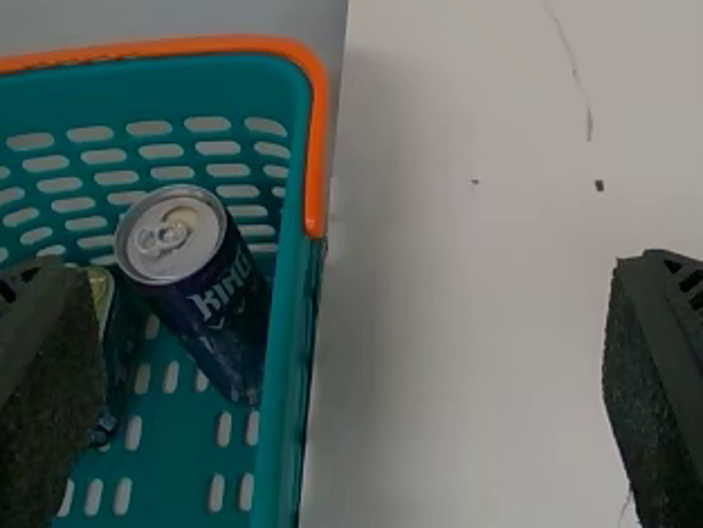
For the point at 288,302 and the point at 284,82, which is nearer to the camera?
the point at 288,302

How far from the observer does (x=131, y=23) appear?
643mm

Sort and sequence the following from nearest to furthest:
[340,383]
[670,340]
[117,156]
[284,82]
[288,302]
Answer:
1. [670,340]
2. [288,302]
3. [340,383]
4. [284,82]
5. [117,156]

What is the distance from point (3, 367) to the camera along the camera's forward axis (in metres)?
0.098

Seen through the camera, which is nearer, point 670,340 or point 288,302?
point 670,340

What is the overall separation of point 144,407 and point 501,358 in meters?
0.268

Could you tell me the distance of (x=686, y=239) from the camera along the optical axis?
37.8 centimetres

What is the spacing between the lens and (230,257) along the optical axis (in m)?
0.416

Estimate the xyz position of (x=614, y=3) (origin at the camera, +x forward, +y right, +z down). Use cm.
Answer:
(45.0, 14.0, -13.9)

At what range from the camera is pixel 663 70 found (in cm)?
42.3

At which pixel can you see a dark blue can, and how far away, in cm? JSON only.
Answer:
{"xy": [201, 272], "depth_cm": 40.7}

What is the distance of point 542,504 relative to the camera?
1.109ft

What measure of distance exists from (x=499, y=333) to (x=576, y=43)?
168 millimetres

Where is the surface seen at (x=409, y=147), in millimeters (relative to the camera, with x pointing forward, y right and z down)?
(432, 29, -58)

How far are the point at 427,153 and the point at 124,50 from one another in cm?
16.4

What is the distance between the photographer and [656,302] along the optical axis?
0.105 meters

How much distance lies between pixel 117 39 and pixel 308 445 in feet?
1.346

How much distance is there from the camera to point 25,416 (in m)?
0.100
